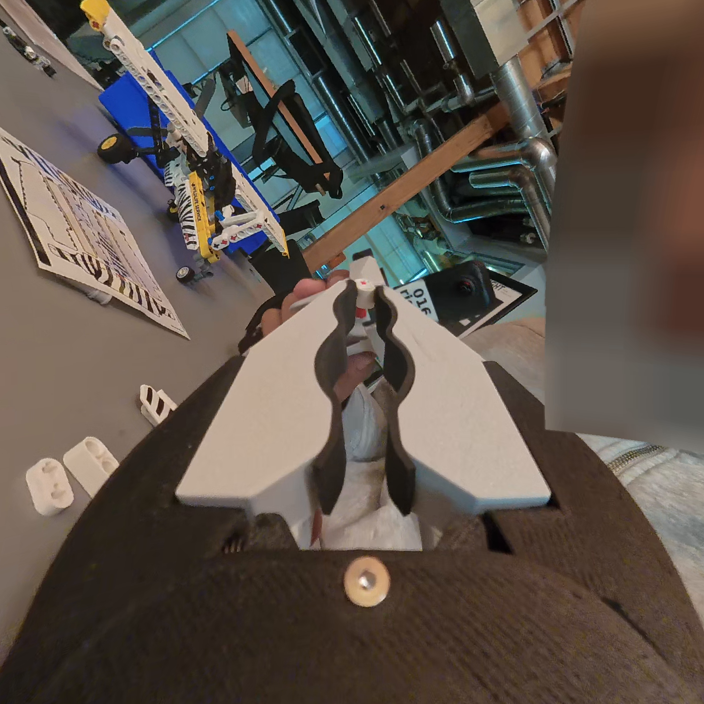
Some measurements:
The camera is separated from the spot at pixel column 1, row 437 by 11.4cm.
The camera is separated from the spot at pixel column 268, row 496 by 6.8cm.
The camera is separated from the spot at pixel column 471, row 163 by 314.8cm.
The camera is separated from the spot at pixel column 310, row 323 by 10.8cm.
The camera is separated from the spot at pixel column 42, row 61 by 40.7cm.
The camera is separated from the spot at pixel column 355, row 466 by 36.8cm.
